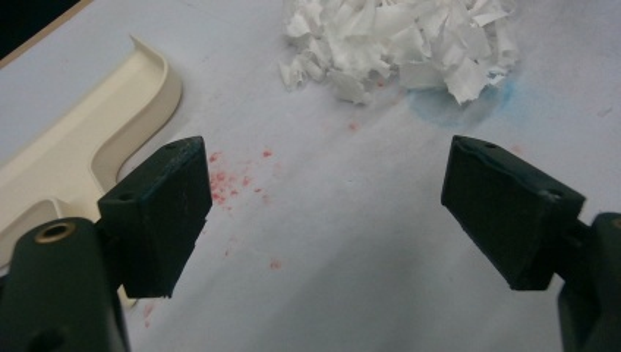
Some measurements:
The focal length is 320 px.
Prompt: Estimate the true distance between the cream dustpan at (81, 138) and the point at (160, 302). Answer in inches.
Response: Approx. 5.8 in

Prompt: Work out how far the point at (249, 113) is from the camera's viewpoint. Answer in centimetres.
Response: Approx. 18.4 cm

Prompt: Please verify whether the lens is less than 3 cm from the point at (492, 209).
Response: No

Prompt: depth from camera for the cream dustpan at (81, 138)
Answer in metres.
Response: Approx. 0.220 m

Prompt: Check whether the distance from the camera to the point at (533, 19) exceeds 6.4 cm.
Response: Yes

